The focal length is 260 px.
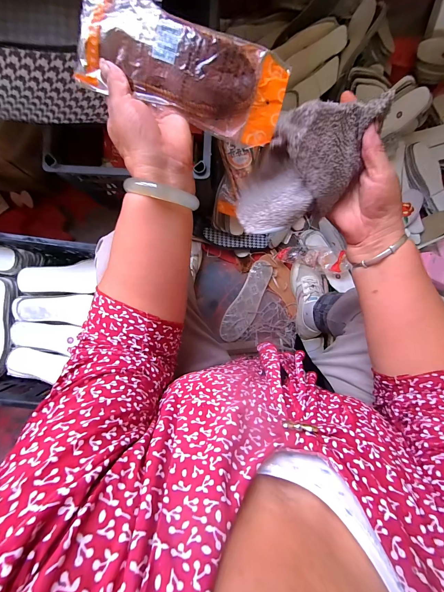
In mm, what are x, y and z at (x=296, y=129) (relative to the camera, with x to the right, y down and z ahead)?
(73, -162, 248)

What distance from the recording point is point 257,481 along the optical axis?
199 mm

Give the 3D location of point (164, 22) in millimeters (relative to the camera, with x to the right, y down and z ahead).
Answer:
(-51, -250, 239)

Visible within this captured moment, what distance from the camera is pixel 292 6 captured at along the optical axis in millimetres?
675

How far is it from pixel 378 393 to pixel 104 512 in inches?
12.58

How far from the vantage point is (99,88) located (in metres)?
0.266

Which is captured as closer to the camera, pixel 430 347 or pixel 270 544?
pixel 270 544

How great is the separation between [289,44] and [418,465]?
924 millimetres

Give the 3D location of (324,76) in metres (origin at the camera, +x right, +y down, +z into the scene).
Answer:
(0.285, -0.602, 0.692)

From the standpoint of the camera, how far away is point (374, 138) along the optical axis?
247 millimetres

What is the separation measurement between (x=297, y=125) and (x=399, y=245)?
16.5cm

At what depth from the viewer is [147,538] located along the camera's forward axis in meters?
0.146

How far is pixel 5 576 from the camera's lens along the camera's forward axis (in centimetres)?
12.0

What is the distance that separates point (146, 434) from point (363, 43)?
3.170 feet

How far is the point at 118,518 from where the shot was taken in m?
0.153

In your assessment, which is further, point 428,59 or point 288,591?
point 428,59

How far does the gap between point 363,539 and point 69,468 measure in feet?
0.612

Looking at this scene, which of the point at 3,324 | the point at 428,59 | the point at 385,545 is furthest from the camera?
the point at 428,59

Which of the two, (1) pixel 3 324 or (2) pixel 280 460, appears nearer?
(2) pixel 280 460

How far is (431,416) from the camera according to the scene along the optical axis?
248 millimetres

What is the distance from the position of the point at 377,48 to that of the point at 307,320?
2.505 feet

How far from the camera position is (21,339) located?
623 millimetres

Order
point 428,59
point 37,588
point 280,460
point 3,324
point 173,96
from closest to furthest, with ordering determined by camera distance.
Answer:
point 37,588, point 280,460, point 173,96, point 3,324, point 428,59
